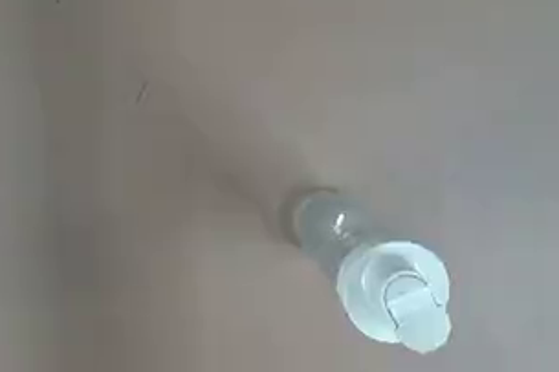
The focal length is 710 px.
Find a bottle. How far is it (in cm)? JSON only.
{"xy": [391, 281], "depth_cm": 37.6}
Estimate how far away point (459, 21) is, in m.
0.587
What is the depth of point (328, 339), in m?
0.641
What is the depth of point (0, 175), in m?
0.615
